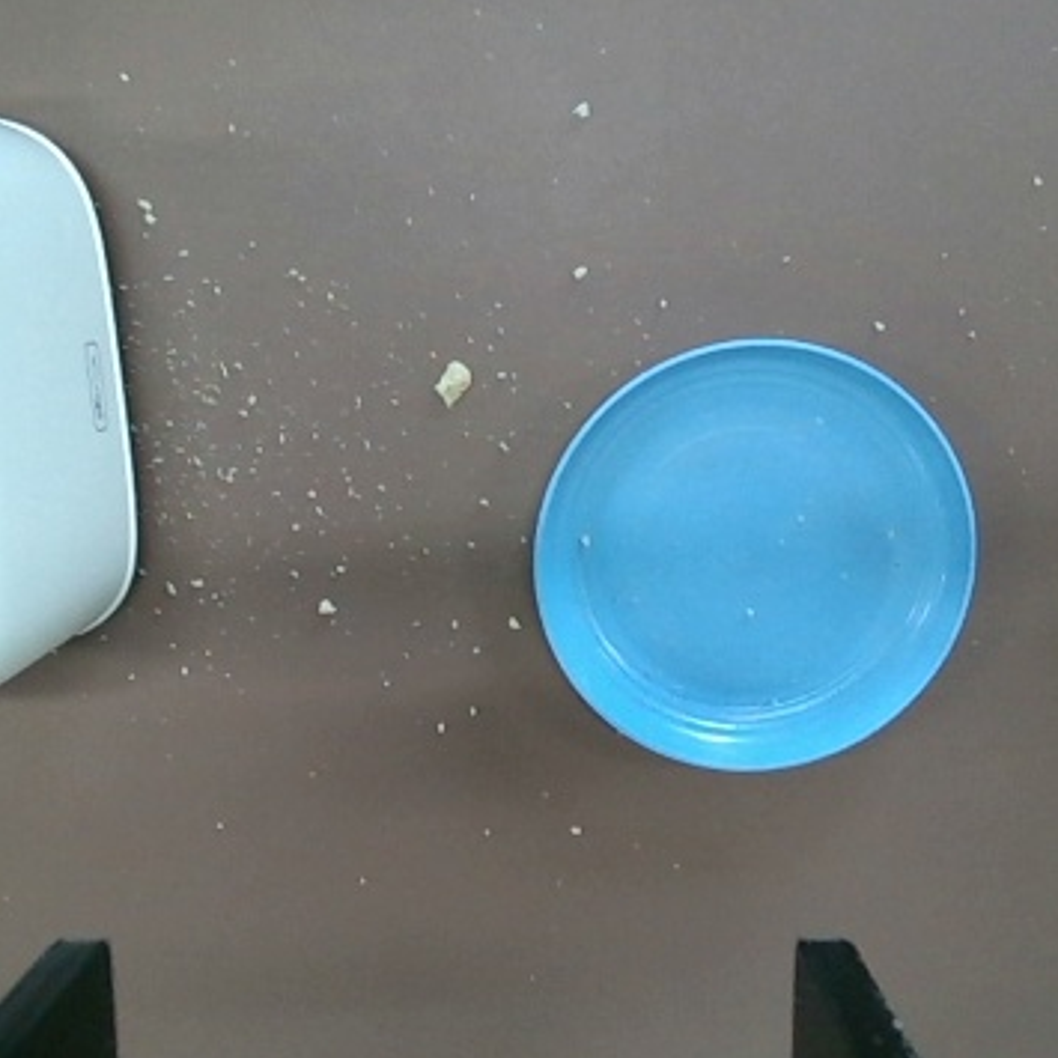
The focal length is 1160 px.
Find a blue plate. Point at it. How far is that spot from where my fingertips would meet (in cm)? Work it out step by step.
Where the fingertips would meet: at (459, 965), depth ≈ 16.4 cm
Blue plate: at (755, 537), depth ≈ 53.1 cm
Forward = object depth − fingertip depth = 53.1 − 16.4 = 36.7 cm
Right of the fingertips ≈ 11.3 cm
Down from the fingertips ≈ -5.8 cm
Straight-line distance = √(forward² + right² + down²) = √(36.7² + 11.3² + (-5.8)²) = 38.8 cm
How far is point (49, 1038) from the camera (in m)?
0.129
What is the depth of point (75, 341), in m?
0.466
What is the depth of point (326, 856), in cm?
57.0
